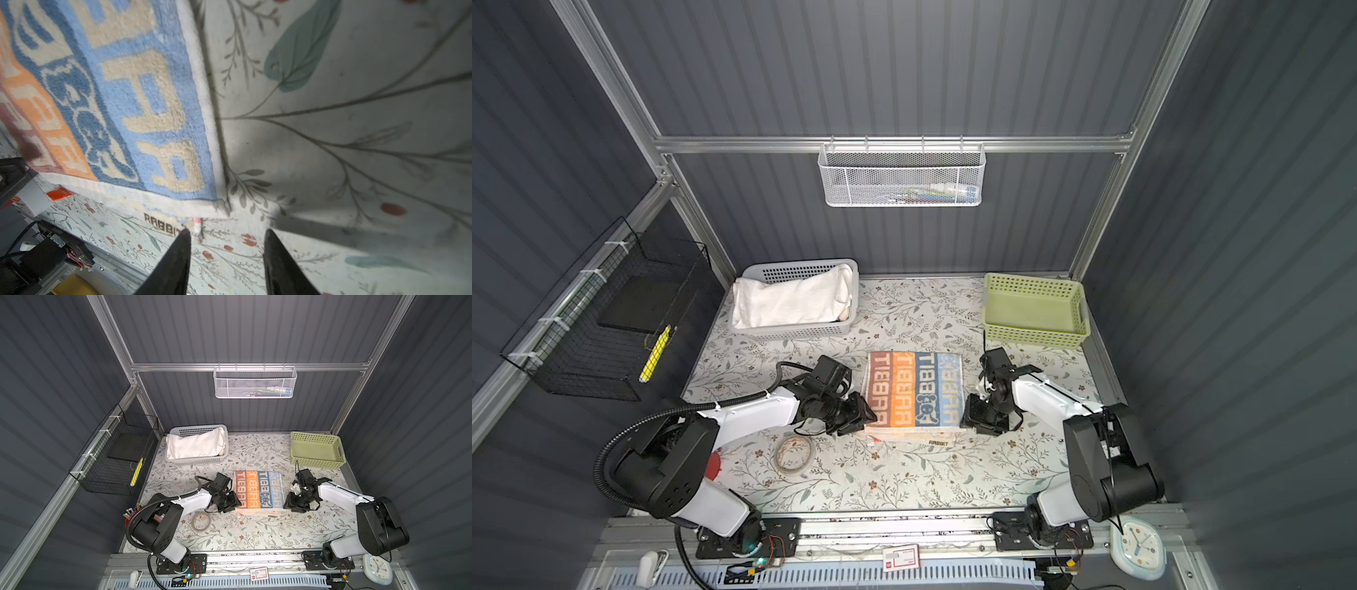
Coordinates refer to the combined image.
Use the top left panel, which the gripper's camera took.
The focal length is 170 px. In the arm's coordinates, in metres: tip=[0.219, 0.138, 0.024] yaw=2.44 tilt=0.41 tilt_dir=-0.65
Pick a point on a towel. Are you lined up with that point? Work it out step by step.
Towel: pixel (128, 102)
Going straight down, the gripper lands at: (236, 213)
Error right in the picture ≈ -0.062 m
Error up in the picture ≈ 0.066 m
Picture right, in the arm's axes = (cos(yaw), sin(yaw)) = (cos(2.44), sin(2.44)) = (-0.764, 0.645)
Picture up, in the arm's axes = (-sin(yaw), cos(yaw)) = (-0.645, -0.764)
Move = error right · picture right + error up · picture up = -0.062 · (-0.764, 0.645) + 0.066 · (-0.645, -0.764) = (0.005, -0.090) m
Goal = tip + move = (0.219, 0.138) + (0.005, -0.090) = (0.224, 0.048) m
Distance to move = √(0.005² + (-0.090)²) = 0.090 m
Lined up (within 0.02 m)? 0.090 ≥ 0.02, so no
